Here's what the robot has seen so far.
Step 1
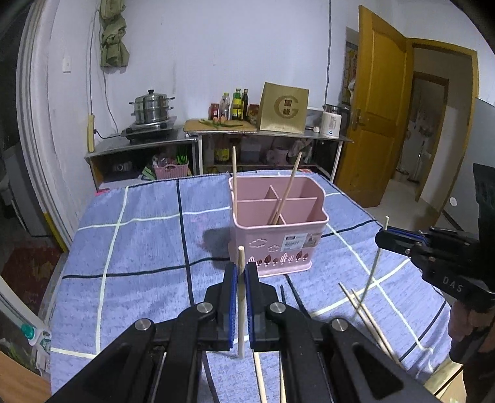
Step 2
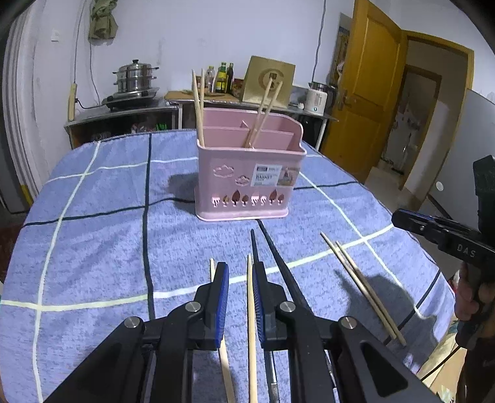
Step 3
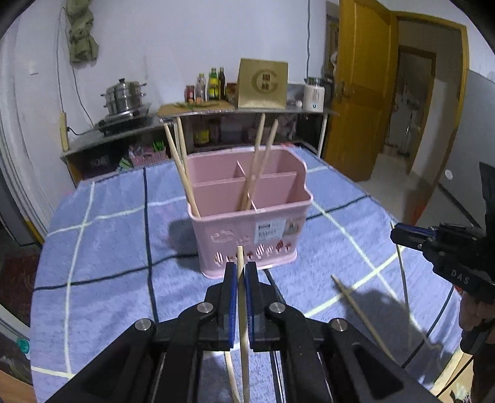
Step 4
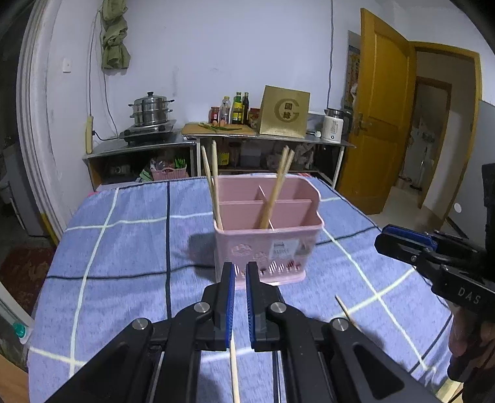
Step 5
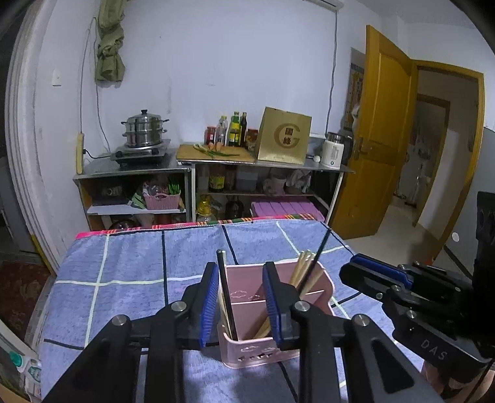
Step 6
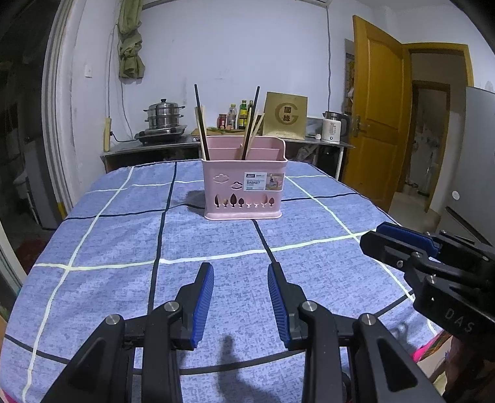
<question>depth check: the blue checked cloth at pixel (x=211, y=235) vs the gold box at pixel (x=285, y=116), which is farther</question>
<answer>The gold box</answer>
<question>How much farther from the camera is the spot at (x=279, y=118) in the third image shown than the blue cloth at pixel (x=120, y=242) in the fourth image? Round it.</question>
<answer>110 centimeters</answer>
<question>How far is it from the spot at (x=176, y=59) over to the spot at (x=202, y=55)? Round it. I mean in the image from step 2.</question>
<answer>20 centimeters</answer>
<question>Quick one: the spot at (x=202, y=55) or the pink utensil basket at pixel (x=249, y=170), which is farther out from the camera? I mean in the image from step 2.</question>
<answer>The spot at (x=202, y=55)</answer>
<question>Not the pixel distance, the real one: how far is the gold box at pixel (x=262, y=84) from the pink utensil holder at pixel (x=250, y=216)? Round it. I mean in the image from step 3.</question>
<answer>107 centimeters</answer>
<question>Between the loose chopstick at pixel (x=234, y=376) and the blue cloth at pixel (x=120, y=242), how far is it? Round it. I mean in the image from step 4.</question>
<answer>31 centimeters</answer>
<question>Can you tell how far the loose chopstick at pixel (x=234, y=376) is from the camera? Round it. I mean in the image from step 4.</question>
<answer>16 centimeters</answer>
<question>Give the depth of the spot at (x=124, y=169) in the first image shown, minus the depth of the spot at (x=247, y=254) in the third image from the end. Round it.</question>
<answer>91 centimeters</answer>
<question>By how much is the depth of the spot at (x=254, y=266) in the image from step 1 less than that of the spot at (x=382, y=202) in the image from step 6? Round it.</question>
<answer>168 centimeters</answer>
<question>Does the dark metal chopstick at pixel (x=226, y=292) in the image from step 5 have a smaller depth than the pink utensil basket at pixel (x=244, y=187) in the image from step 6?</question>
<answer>Yes</answer>
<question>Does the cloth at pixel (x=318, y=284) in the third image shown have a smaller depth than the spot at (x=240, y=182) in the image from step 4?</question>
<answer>Yes</answer>
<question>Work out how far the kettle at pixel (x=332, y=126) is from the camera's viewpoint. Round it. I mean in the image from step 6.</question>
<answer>129 centimeters</answer>
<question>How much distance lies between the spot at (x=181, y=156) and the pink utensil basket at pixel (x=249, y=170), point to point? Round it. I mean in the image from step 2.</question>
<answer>24 centimeters</answer>
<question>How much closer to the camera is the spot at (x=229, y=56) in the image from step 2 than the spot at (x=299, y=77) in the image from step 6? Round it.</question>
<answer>26 centimeters</answer>
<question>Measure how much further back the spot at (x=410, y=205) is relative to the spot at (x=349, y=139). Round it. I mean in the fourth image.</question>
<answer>88 centimeters</answer>
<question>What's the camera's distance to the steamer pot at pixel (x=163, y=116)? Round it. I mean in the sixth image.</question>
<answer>122 centimeters</answer>
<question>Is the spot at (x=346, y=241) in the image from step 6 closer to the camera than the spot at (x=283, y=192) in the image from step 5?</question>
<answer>Yes</answer>
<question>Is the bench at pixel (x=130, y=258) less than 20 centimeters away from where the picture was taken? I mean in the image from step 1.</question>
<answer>No</answer>
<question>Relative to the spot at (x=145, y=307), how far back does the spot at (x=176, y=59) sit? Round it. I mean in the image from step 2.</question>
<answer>100 centimeters</answer>
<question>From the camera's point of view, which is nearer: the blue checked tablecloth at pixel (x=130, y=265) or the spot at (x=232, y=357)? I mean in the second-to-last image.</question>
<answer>The spot at (x=232, y=357)</answer>
